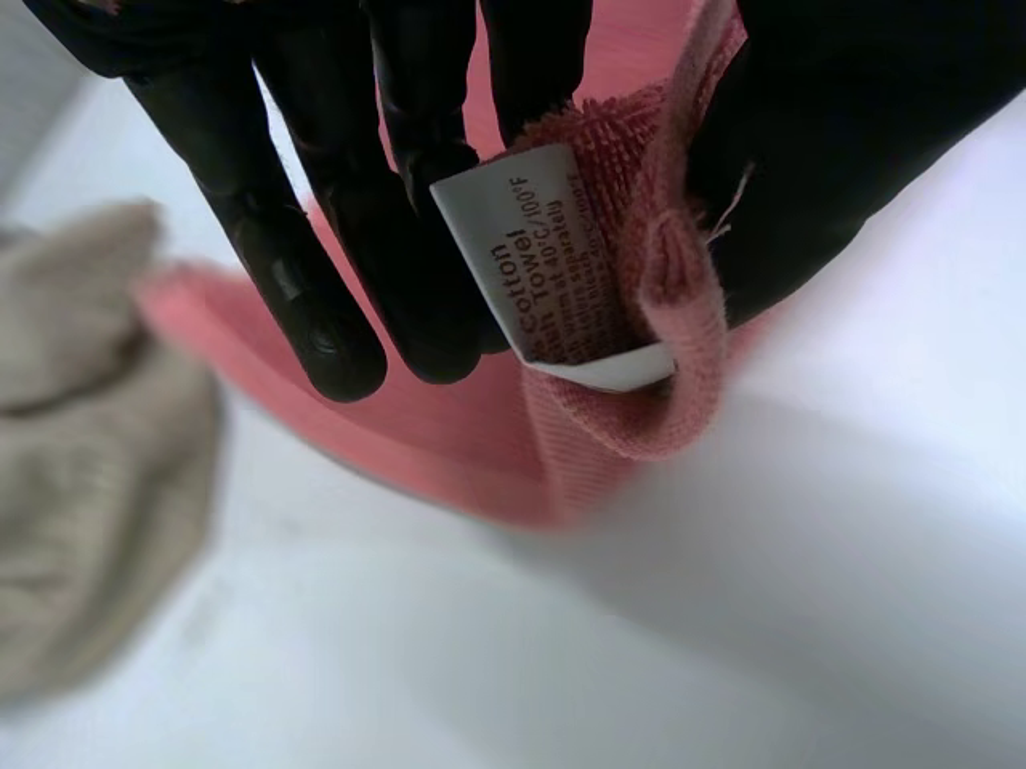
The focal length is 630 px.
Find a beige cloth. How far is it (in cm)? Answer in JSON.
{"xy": [80, 465], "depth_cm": 23.4}
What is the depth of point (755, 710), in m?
0.16
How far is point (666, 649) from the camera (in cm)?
17.6
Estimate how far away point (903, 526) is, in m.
0.17
